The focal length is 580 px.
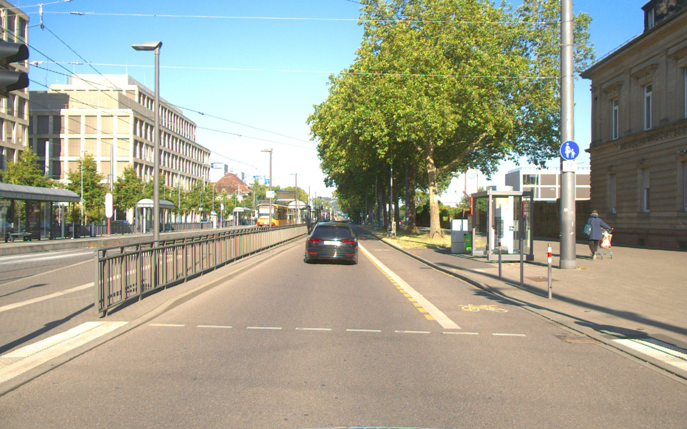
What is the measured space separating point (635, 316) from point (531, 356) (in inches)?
155

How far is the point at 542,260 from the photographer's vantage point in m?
20.2

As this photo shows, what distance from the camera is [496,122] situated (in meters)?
39.4

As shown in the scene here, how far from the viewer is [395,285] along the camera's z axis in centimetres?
1387

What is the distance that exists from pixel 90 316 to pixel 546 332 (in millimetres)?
6624

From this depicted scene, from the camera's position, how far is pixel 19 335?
731cm

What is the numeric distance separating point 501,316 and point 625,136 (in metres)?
24.0

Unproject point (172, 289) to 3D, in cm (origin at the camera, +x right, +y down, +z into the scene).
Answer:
(-330, 138, 1127)

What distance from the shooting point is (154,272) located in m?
10.7

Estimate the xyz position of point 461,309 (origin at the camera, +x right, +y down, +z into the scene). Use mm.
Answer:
(2074, 1603, 10237)

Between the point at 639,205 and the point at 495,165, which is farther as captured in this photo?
the point at 495,165

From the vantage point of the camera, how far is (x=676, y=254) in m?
21.4

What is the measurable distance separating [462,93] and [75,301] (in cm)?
2959

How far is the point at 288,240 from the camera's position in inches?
1392

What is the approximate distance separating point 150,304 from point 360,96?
27492 millimetres

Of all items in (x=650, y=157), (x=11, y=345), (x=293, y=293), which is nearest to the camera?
(x=11, y=345)

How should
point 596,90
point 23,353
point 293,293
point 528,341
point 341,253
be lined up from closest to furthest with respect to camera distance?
point 23,353 < point 528,341 < point 293,293 < point 341,253 < point 596,90

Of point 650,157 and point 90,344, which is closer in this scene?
point 90,344

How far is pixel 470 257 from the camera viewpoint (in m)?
22.4

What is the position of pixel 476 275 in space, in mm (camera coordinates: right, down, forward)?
(3652, 1584, 15930)

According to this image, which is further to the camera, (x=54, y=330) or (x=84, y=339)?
(x=54, y=330)

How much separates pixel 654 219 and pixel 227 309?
24.5 m

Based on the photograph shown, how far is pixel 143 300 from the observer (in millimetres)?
9900
